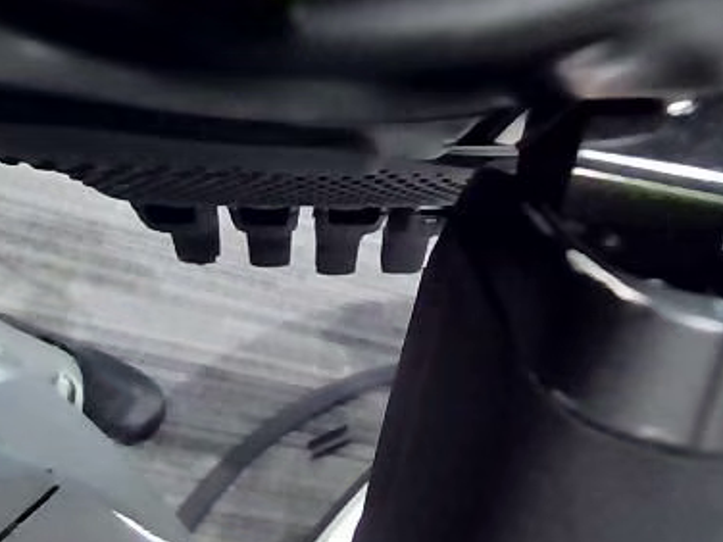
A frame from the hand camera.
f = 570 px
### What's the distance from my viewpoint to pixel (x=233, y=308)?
616 millimeters

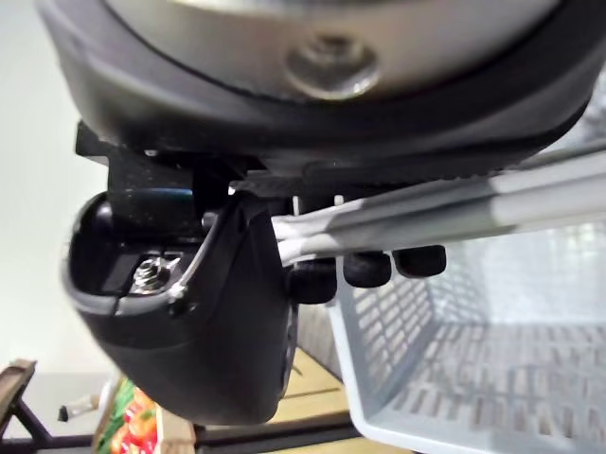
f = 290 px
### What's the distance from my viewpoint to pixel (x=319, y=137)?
51 millimeters

